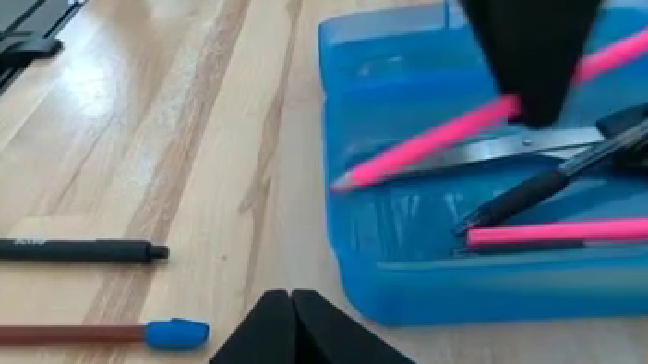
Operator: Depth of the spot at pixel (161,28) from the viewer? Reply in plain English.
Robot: The distance from the camera to the spot at pixel (161,28) is 20.0 in.
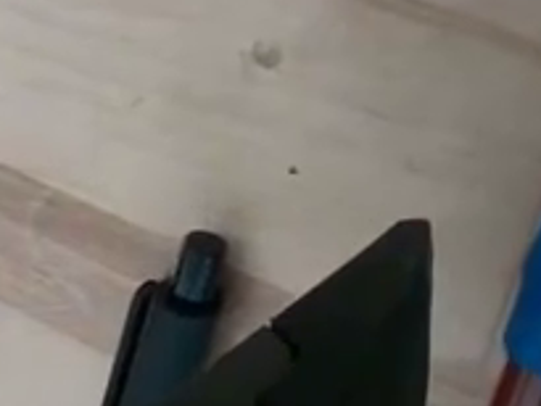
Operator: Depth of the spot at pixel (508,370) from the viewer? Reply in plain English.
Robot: The distance from the camera to the spot at pixel (508,370) is 3.9 in.
